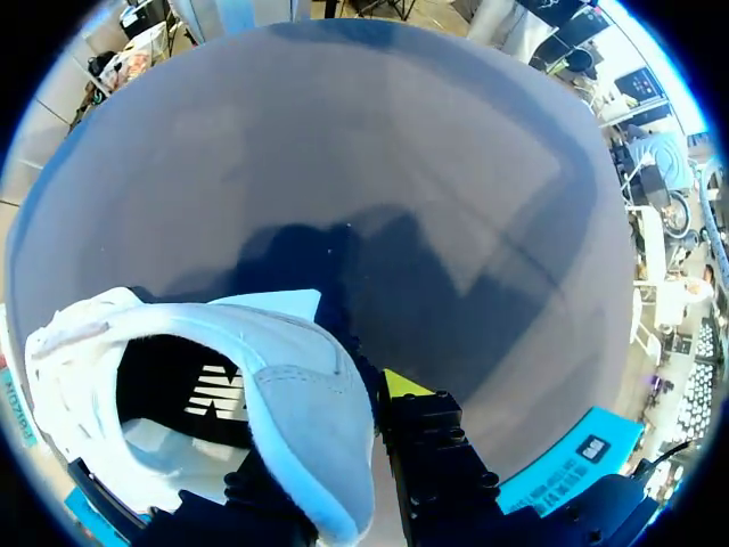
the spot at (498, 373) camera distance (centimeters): 19
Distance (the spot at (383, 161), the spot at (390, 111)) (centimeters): 5
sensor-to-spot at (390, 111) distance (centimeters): 17
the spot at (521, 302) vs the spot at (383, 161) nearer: spot at (383, 161)
